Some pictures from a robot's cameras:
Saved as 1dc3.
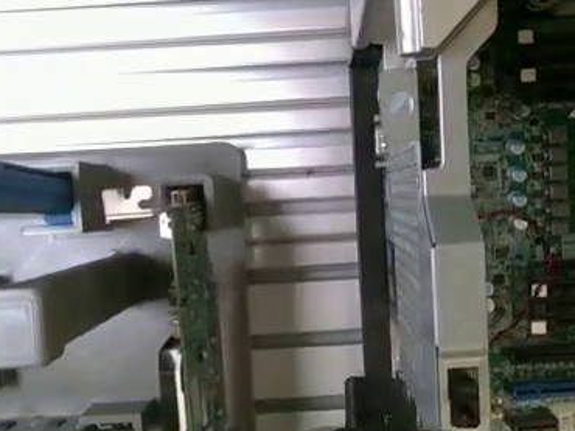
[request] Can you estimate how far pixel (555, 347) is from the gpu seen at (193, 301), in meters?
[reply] About 0.202 m
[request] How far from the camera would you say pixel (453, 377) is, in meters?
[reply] About 0.191 m
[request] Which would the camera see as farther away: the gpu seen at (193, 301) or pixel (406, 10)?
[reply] The gpu seen at (193, 301)
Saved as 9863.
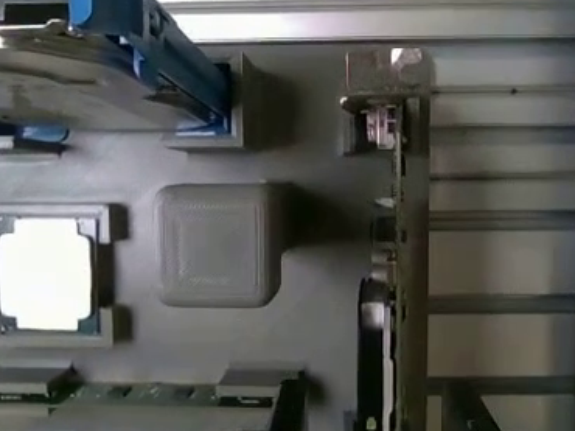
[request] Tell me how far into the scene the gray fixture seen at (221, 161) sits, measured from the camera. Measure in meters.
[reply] About 0.285 m
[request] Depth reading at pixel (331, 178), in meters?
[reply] About 0.281 m
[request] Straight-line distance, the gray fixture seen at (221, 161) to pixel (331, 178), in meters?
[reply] About 0.051 m
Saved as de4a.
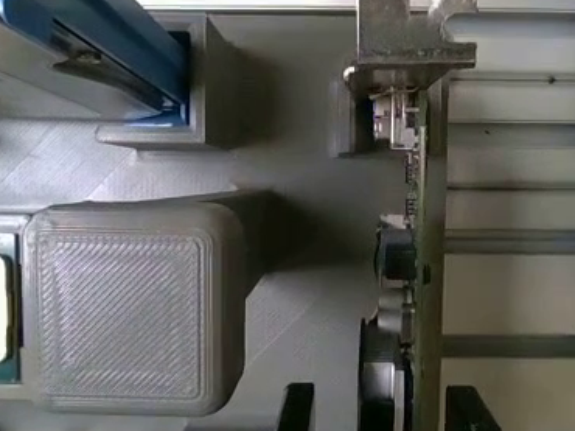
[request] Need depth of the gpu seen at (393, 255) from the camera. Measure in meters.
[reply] About 0.147 m
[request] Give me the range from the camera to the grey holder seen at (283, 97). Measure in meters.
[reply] About 0.220 m
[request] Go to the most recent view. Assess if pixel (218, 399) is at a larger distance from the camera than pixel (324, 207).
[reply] No
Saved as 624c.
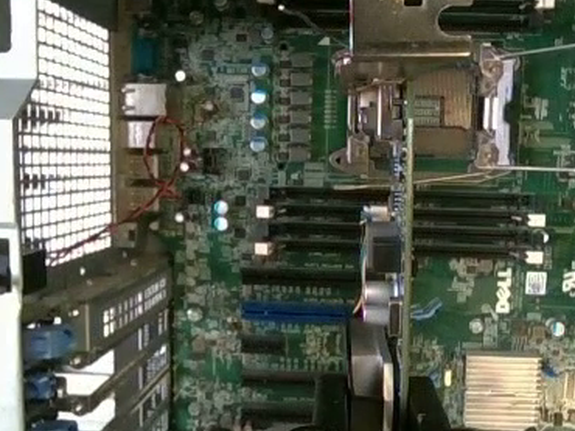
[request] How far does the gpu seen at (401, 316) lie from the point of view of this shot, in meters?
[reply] About 0.145 m
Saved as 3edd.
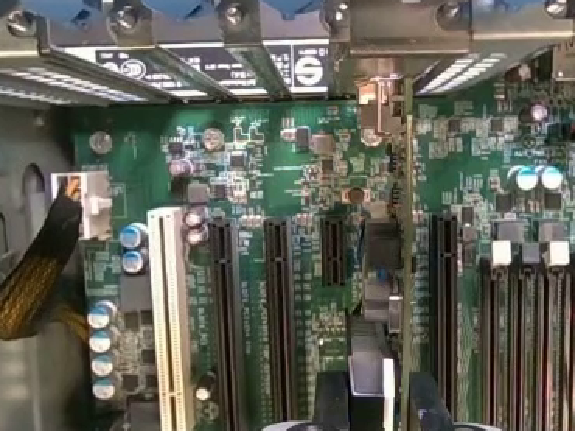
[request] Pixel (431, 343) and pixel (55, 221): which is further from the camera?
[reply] Pixel (431, 343)
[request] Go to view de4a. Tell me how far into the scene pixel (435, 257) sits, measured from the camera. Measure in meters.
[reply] About 0.148 m
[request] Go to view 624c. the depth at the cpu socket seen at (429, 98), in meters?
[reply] About 0.335 m
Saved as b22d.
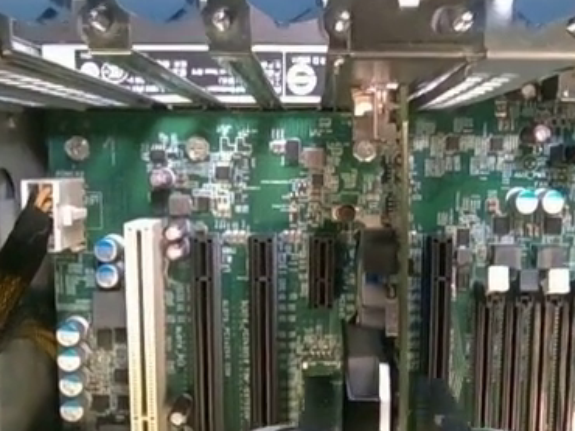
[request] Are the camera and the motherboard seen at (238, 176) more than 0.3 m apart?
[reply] No
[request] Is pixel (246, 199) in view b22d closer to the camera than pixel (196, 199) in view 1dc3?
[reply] Yes
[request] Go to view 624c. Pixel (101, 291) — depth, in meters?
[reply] About 0.274 m
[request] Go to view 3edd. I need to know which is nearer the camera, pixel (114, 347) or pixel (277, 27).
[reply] Pixel (277, 27)
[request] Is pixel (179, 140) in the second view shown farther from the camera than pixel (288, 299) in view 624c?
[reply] No
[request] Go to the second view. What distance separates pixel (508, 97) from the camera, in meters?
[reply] About 0.276 m
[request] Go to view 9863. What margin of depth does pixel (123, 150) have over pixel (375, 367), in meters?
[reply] About 0.082 m
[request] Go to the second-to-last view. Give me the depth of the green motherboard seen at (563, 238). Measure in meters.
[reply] About 0.219 m
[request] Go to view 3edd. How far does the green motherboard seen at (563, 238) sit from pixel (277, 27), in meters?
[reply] About 0.152 m
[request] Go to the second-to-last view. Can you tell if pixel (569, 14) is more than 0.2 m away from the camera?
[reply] No
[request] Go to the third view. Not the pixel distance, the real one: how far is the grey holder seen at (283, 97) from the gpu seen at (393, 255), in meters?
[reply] About 0.094 m
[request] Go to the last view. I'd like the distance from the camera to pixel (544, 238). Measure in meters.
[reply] About 0.214 m
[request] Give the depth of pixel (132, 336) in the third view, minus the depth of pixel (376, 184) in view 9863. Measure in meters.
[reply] -0.198 m
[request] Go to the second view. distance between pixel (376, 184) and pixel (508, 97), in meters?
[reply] About 0.073 m
